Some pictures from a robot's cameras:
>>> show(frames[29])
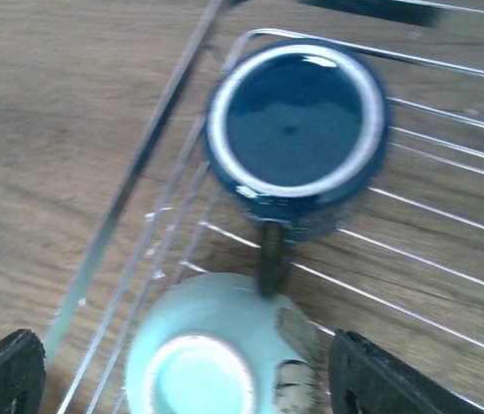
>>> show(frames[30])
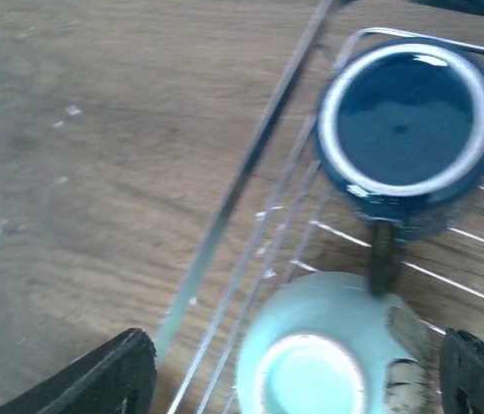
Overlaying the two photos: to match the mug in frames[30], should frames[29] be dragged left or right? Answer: right
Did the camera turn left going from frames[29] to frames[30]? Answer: yes
